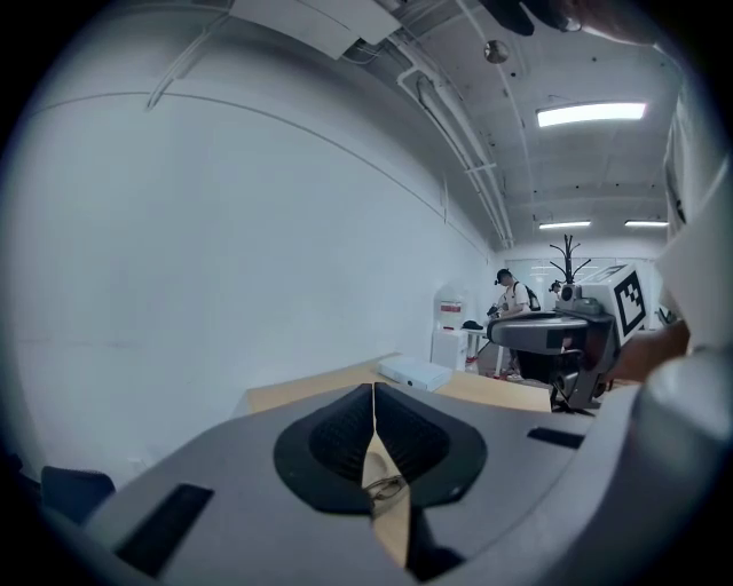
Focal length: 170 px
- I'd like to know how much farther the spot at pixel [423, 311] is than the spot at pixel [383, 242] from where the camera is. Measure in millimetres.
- 378 millimetres
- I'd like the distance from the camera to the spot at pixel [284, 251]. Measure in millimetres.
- 732 millimetres
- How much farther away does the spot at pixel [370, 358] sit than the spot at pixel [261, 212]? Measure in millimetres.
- 462 millimetres
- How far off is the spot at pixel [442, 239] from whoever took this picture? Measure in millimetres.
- 1819 millimetres
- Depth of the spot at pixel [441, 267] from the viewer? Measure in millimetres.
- 1791 millimetres
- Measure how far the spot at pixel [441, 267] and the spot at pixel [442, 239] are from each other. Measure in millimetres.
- 326 millimetres
